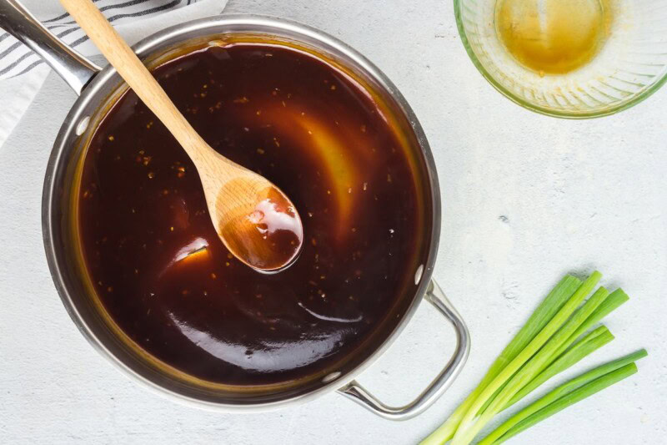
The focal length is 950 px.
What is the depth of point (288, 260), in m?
0.596
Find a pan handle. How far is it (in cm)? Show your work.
Position in the image: (435, 383)
Edges: (380, 415), (462, 320)
Size in the image = √((462 − 380)² + (415 − 320)²) = 125 px
Actual size ≈ 8.0 cm
Depth = focal length × actual size / size in the image = 950 × 8.0 / 125 = 60.8 cm
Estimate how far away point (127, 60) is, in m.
0.546
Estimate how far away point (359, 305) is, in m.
0.598
